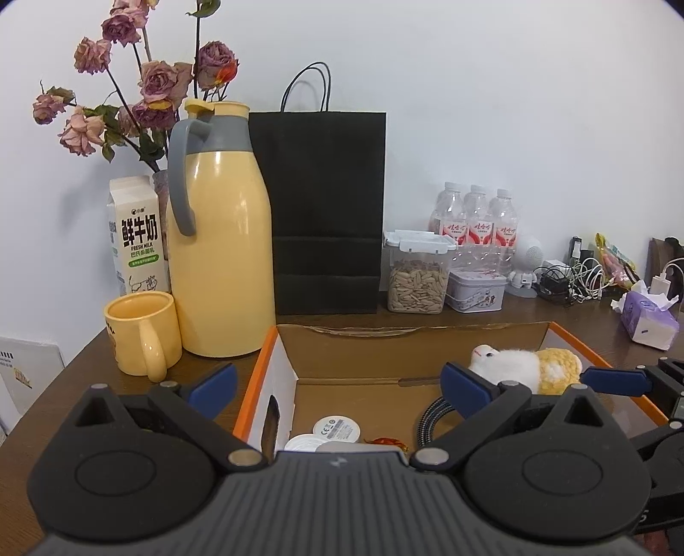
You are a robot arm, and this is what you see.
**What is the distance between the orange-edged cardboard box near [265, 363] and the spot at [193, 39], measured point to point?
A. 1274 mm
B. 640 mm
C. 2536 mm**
B

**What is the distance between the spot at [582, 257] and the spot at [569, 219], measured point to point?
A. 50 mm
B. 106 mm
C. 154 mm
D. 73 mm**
B

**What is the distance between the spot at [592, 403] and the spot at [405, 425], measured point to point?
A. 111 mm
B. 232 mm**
B

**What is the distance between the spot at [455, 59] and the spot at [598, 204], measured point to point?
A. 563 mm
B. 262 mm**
A

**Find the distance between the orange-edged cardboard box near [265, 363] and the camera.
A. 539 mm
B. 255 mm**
B

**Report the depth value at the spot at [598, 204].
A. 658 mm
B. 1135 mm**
A

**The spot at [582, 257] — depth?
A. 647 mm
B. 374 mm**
A

